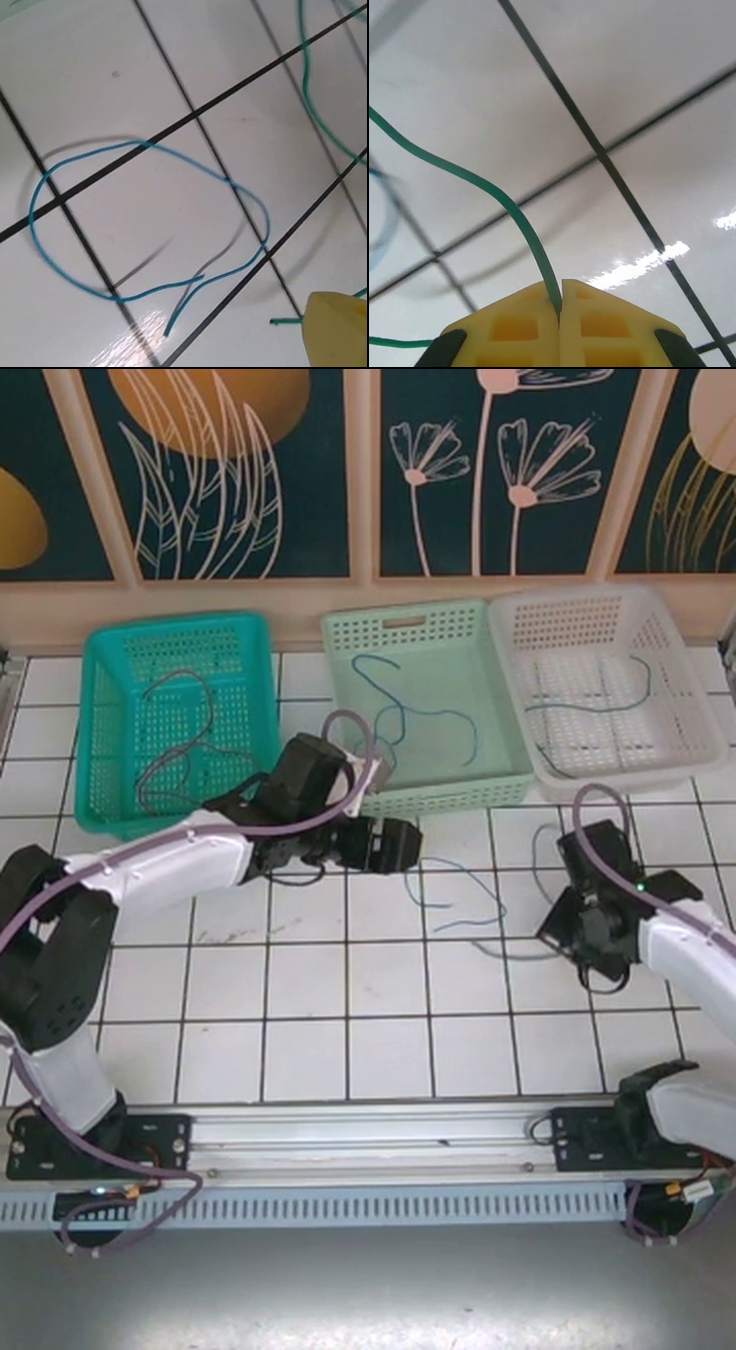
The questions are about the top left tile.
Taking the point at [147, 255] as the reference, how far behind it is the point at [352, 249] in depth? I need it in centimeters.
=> 10.9
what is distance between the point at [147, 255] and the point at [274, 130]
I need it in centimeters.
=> 13.1
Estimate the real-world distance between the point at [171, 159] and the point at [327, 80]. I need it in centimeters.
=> 17.1
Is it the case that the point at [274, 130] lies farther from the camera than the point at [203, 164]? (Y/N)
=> Y.
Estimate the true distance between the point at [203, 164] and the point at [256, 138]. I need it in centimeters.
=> 5.1
